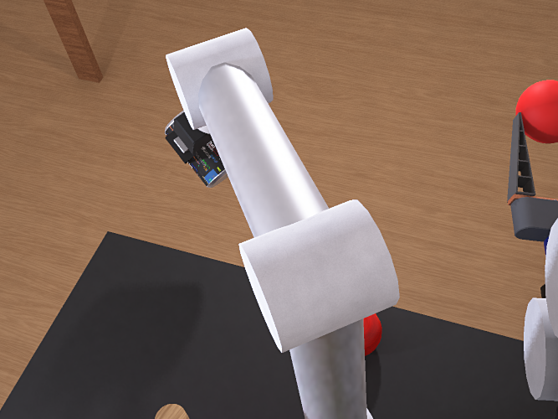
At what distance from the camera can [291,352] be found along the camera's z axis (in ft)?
1.846

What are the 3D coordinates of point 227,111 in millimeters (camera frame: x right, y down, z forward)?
(-46, -89, 622)

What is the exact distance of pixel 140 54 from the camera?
9.346ft

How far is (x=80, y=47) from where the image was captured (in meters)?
2.625

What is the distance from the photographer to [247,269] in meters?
0.507

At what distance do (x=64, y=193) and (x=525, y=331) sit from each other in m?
1.984

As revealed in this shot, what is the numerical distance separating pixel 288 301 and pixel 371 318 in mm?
518

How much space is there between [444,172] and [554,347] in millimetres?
1707

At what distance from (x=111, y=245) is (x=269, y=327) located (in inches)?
27.23

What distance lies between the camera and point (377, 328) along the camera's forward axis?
945mm

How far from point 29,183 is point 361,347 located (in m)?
2.164

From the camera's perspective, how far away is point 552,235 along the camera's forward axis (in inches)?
23.80

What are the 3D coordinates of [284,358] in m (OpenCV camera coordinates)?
(0.008, 0.212, 0.990)

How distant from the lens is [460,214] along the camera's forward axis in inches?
87.44

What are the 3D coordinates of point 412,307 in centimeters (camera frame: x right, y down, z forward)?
(39.7, 29.2, 204.3)

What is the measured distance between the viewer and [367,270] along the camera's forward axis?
45.8cm

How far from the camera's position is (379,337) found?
0.948 m
